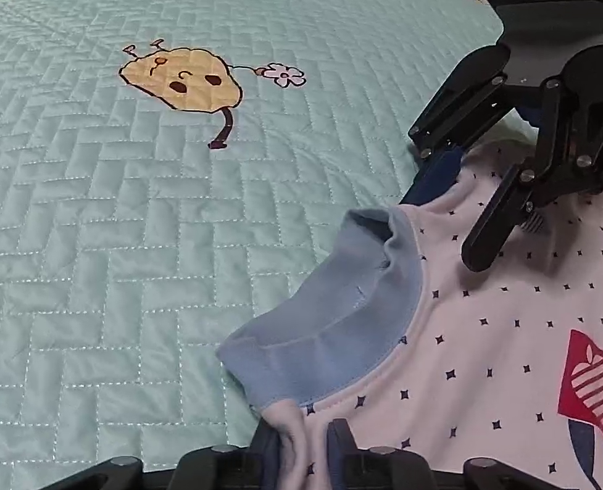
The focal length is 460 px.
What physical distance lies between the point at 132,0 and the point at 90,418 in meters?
0.393

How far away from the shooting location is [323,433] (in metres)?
0.140

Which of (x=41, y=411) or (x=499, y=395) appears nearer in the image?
(x=41, y=411)

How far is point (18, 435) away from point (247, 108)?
212mm

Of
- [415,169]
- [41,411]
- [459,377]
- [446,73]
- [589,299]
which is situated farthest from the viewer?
[446,73]

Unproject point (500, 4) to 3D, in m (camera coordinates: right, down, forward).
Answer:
(0.117, -0.151, 0.235)

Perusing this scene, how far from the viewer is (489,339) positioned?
18.0 centimetres

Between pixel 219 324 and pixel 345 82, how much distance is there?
21.5 centimetres

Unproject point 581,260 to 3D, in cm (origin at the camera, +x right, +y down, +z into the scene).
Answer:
(16.2, 0.3, 23.3)

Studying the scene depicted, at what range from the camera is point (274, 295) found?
18.0 cm

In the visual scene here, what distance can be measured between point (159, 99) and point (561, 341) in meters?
0.258

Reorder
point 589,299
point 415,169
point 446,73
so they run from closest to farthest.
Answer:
1. point 589,299
2. point 415,169
3. point 446,73

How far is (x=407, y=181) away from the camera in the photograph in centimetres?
24.7

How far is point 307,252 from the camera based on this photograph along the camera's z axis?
19.8 centimetres

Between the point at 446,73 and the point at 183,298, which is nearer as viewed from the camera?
the point at 183,298

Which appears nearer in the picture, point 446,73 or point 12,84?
point 12,84

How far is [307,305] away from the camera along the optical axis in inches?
6.86

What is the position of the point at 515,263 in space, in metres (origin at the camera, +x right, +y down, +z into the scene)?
(0.108, 0.006, 0.217)

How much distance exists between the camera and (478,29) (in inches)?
19.53

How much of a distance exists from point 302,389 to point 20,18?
42.5 centimetres

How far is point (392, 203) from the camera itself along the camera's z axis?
0.755 ft

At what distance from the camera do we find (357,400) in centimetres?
15.2

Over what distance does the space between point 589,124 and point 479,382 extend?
0.127 metres
